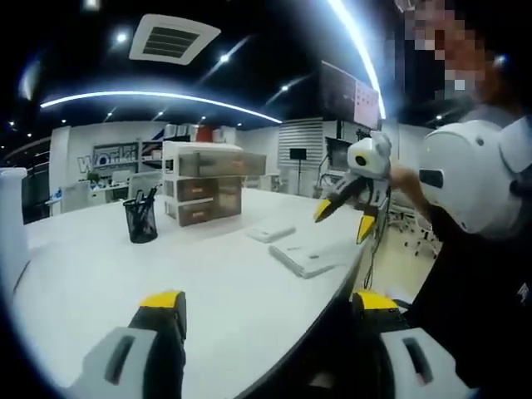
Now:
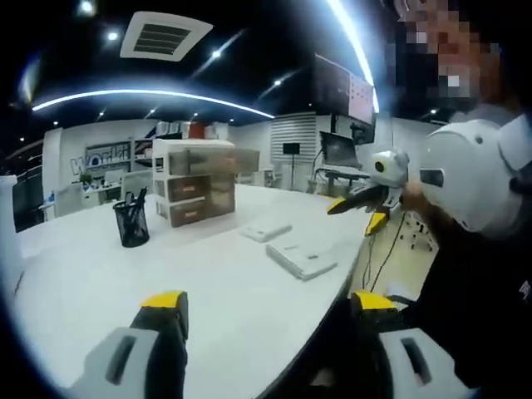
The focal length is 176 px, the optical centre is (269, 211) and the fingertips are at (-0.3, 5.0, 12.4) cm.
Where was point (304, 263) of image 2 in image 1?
[305, 262]
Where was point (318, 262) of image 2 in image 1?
[319, 261]
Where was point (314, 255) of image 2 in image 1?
[315, 255]
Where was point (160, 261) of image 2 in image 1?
[167, 259]
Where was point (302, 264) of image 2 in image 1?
[303, 263]
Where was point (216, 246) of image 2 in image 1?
[222, 245]
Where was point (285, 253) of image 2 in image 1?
[288, 253]
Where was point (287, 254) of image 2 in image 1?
[290, 254]
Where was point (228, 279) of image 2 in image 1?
[232, 276]
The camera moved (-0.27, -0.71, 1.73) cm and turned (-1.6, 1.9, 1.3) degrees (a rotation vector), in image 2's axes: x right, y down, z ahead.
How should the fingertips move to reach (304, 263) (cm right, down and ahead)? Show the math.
In image 1: (305, 262)
Lens distortion: small
Corrected for the turn = (305, 262) rotated by (1.6, -1.9, -1.3) degrees = (300, 256)
Disparity in y = 256 − 263 = -7 px, too small to triangulate
Depth ≈ 28.0 cm
Right of the camera ≈ 5.7 cm
Down from the camera ≈ 8.6 cm
Offset = (right, down, depth) − fingertips = (5.7, 8.6, 28.0) − (-0.3, 5.0, 12.4) = (6.0, 3.6, 15.6) cm
Between the fingers? no
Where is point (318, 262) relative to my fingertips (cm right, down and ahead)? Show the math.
In image 1: (319, 261)
Lens distortion: small
Corrected for the turn = (319, 261) rotated by (1.6, -1.9, -1.3) degrees = (313, 254)
Disparity in y = 254 − 262 = -8 px, too small to triangulate
Depth ≈ 28.3 cm
Right of the camera ≈ 8.4 cm
Down from the camera ≈ 8.7 cm
Offset = (right, down, depth) − fingertips = (8.4, 8.7, 28.3) − (-0.3, 5.0, 12.4) = (8.7, 3.7, 15.9) cm
Between the fingers? no
